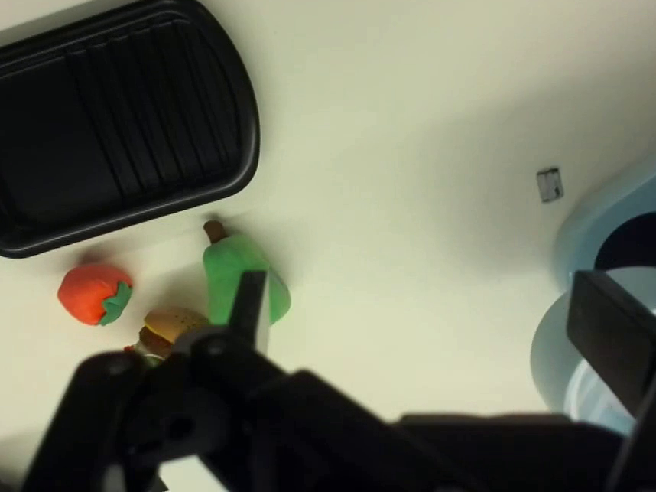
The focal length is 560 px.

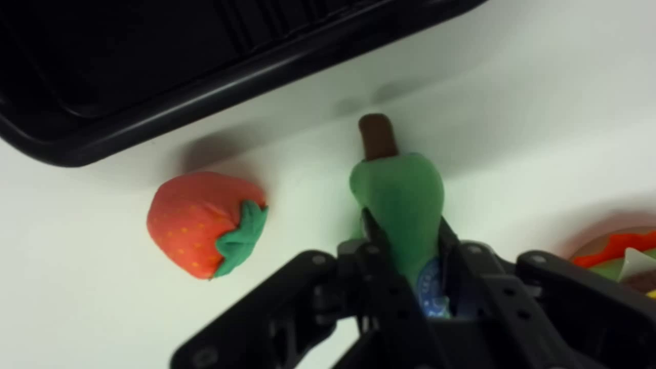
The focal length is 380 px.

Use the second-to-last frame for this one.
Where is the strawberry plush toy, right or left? Left
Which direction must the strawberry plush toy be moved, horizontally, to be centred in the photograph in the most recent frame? Right
